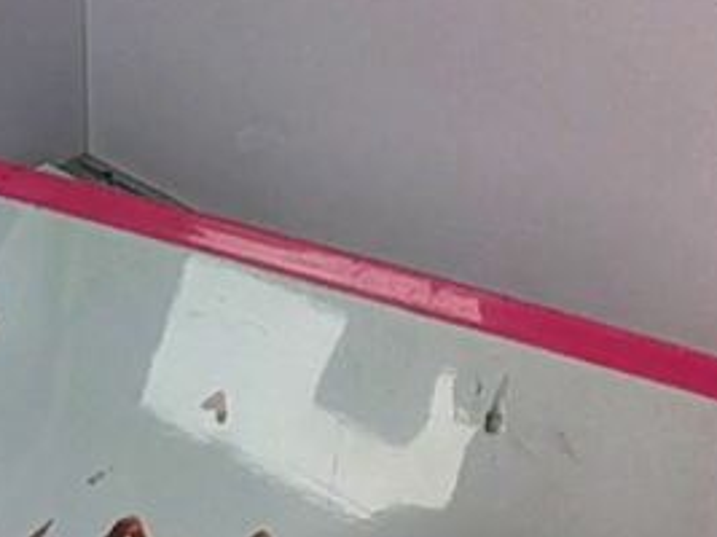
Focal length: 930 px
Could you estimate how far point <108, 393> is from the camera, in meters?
0.141m
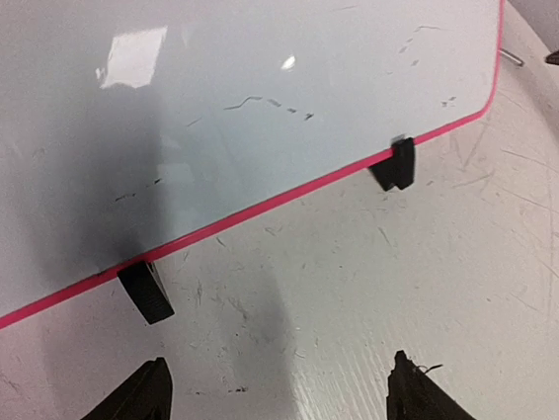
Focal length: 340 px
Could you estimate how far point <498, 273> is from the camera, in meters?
0.210m
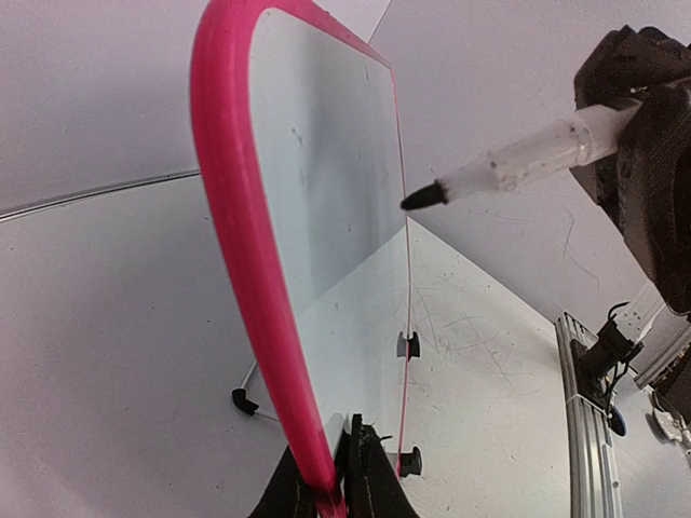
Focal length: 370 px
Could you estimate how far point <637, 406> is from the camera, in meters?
0.597m
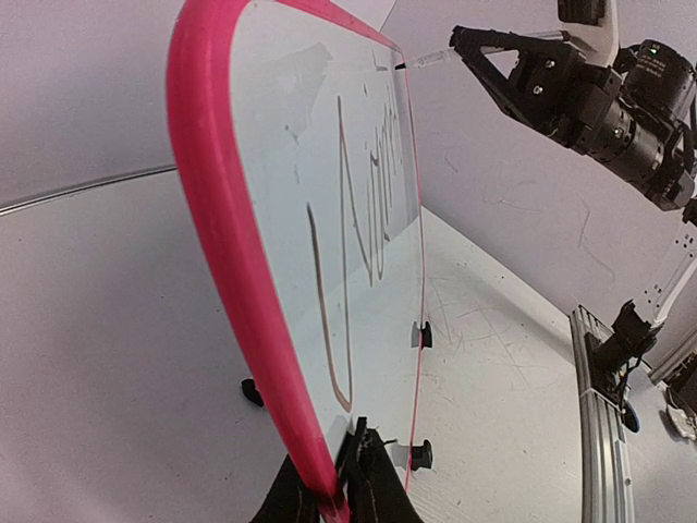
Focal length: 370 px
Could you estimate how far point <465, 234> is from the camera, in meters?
0.826m
